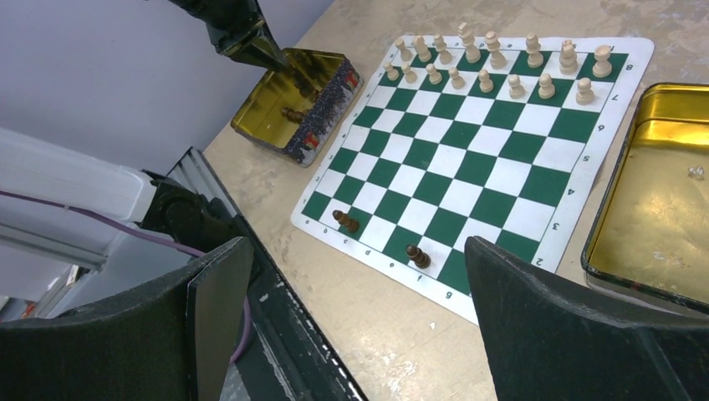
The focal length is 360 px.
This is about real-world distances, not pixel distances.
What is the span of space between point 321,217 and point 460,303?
0.218m

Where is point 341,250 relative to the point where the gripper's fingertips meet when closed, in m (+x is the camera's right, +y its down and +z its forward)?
(-0.023, 0.039, 0.298)

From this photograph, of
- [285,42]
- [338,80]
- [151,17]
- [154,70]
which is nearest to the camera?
[338,80]

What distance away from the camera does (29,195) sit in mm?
351

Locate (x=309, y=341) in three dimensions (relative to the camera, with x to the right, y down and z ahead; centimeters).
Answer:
(-5.9, 15.4, 41.4)

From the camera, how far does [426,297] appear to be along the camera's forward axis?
36.9 centimetres

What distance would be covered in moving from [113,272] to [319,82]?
1.757 feet

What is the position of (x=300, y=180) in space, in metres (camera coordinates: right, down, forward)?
(-0.090, -0.038, 0.541)

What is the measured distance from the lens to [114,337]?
2.61 inches

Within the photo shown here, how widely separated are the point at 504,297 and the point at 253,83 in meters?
0.753

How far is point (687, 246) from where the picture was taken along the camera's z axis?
27.7 cm

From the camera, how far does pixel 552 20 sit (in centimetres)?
43.4

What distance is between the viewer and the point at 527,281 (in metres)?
0.094

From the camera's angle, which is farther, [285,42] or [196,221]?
[285,42]

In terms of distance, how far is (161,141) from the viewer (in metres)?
0.711

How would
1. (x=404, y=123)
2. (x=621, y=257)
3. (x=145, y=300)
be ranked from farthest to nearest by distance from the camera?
1. (x=404, y=123)
2. (x=621, y=257)
3. (x=145, y=300)

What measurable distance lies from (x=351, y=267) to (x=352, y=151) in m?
0.169

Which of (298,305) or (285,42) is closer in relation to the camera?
(298,305)

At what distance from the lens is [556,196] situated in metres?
0.345

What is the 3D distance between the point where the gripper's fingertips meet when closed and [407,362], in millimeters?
249

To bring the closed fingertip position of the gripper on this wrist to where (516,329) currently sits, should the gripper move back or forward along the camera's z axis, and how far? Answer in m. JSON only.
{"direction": "back", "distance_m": 0.050}

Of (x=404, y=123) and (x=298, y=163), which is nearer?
(x=404, y=123)

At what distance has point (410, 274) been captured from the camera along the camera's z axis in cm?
38.8

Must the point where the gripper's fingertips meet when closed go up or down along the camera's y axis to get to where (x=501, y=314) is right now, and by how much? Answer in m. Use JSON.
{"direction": "down", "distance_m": 0.018}

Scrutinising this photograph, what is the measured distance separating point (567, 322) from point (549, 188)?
31.3 cm

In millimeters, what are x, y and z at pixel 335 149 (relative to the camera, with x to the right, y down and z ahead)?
(-37, -83, 529)

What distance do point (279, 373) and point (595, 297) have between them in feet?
1.304
